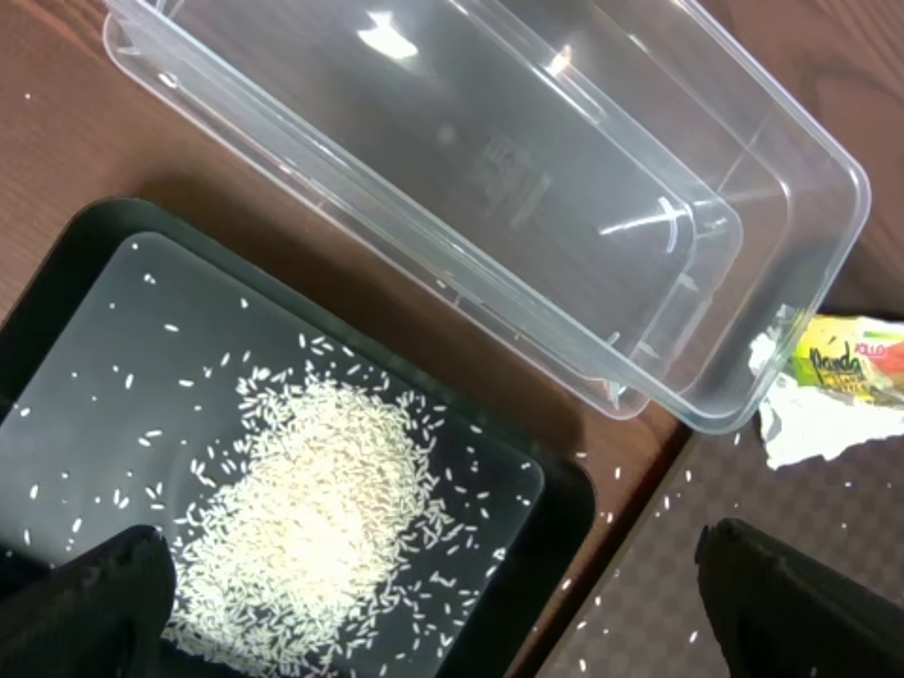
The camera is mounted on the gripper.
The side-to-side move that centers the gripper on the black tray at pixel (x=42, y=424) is seven inches left.
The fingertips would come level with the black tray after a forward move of six inches.
